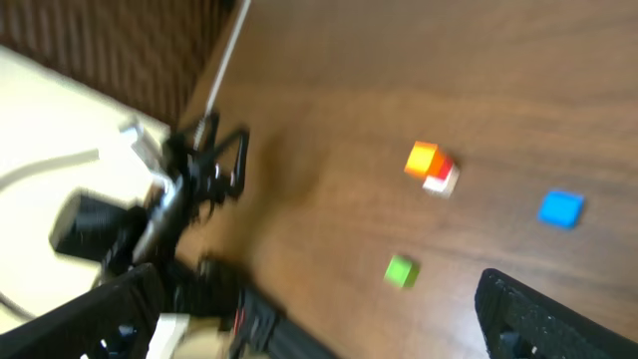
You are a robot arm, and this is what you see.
Operator: After rotating the image 180 degrees, would the green cube @ (402,272) be shown higher than the blue cube @ (559,213)?
Robot: Yes.
Operator: From the camera's view, which way would the blue cube @ (559,213) have to be slid to move it toward the gripper, right or left?
Robot: Left.
Operator: If the gripper must move toward the green cube @ (402,272), should it shift right or left in the camera image?
Robot: Right.
Operator: If you slide a sheet of paper up over the printed photo from its bottom edge, which of the blue cube @ (559,213) or the green cube @ (402,272) gets hidden first?
Robot: The green cube.
Operator: Suppose a calibration error shifted a marker from the green cube @ (402,272) to the blue cube @ (559,213). In which direction is the shift, left or right?
Robot: Right.
